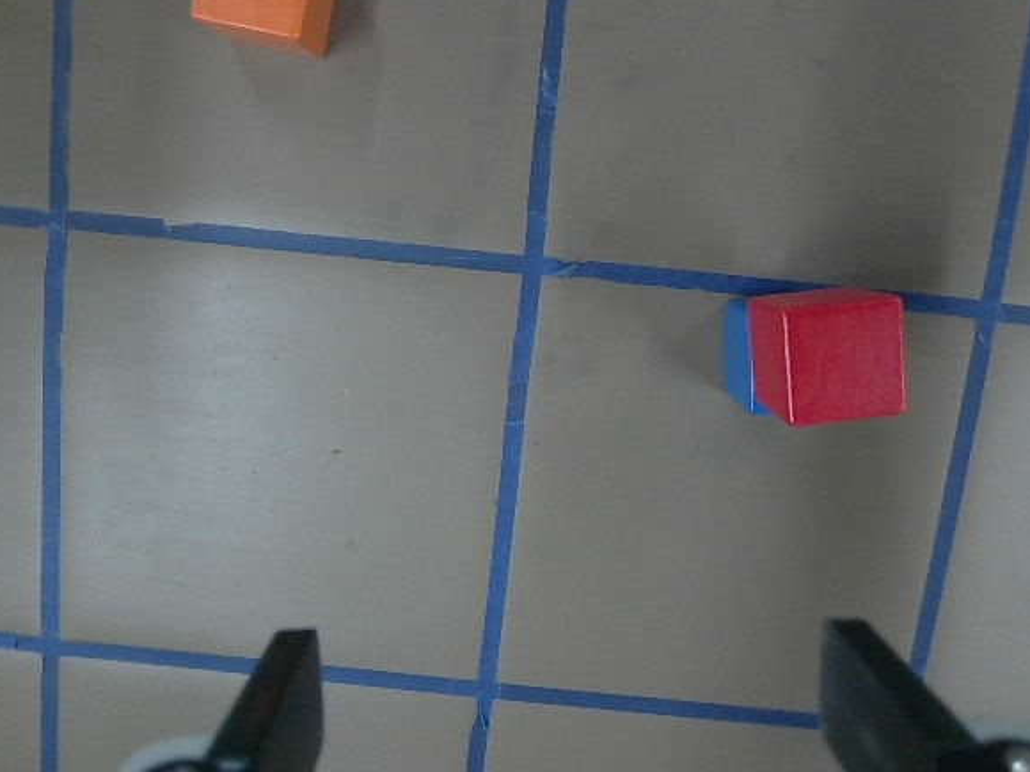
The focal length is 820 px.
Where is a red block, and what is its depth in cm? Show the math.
Position in the image: (826, 350)
Edges: (753, 363), (903, 348)
Size in pixels = √((903 − 753)² + (363 − 348)²) = 151 px
Actual size ≈ 6.3 cm
Depth = focal length × actual size ÷ size in pixels = 820 × 6.3 ÷ 151 = 34.2 cm
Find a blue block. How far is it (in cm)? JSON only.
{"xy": [736, 341], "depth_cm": 40.4}
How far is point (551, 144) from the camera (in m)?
0.415
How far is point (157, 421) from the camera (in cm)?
44.0
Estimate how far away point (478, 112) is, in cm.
41.3
